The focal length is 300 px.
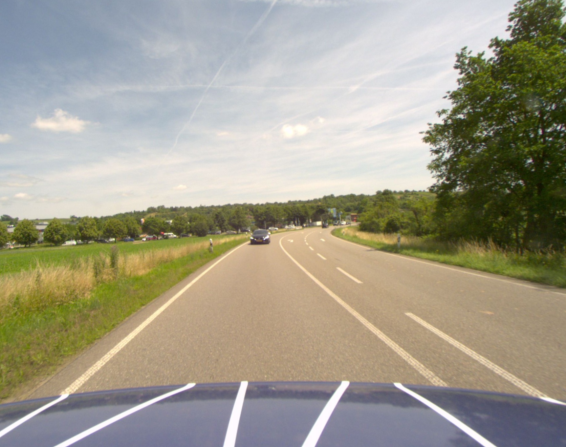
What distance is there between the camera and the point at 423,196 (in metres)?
34.2

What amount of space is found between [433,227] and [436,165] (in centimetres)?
1207

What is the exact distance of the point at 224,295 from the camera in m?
7.39

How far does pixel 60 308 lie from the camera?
17.9 ft

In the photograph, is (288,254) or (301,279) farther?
(288,254)

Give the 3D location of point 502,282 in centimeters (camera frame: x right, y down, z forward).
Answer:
(588, 164, 902)

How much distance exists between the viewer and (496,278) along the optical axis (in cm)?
964

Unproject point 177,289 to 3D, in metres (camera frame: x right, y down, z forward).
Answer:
(-3.06, 1.89, 8.13)

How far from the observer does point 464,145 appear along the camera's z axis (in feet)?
65.4

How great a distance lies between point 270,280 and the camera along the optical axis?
952cm

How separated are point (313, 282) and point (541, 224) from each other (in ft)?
52.2

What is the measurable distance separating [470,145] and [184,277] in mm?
18689

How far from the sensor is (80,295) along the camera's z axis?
630 centimetres

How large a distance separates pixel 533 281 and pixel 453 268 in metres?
3.34

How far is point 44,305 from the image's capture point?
5.30 meters

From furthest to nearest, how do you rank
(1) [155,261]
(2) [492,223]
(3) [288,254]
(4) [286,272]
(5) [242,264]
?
(2) [492,223]
(3) [288,254]
(5) [242,264]
(1) [155,261]
(4) [286,272]

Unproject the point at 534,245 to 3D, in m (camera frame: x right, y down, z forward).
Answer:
(13.26, 1.25, 18.01)

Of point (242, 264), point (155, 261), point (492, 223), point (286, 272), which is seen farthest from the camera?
point (492, 223)

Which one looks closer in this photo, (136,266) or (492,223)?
(136,266)

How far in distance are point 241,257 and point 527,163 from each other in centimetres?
1477

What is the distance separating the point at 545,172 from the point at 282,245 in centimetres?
1664

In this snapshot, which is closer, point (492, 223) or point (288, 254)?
point (288, 254)

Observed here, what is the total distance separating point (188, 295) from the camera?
745 centimetres
